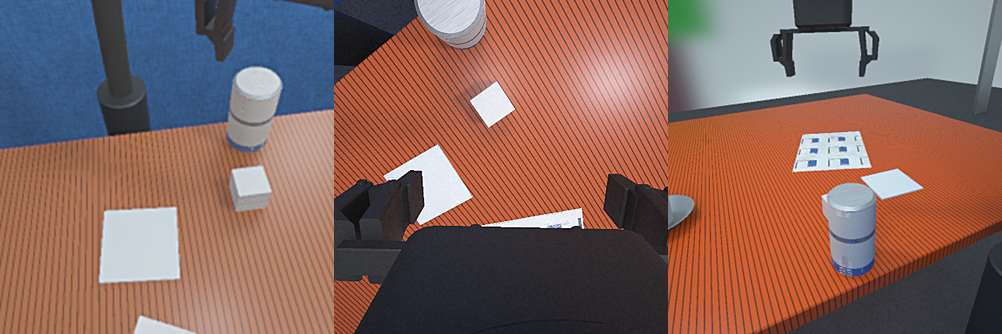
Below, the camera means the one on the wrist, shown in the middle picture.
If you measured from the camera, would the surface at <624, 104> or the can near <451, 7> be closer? the can near <451, 7>
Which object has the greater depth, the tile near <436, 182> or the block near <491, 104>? the tile
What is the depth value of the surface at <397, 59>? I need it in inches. approximately 14.4 inches
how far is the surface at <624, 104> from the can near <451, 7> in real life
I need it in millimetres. approximately 283 millimetres
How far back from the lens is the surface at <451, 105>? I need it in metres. approximately 0.389 metres
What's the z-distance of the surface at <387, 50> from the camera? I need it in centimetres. approximately 36.1 centimetres
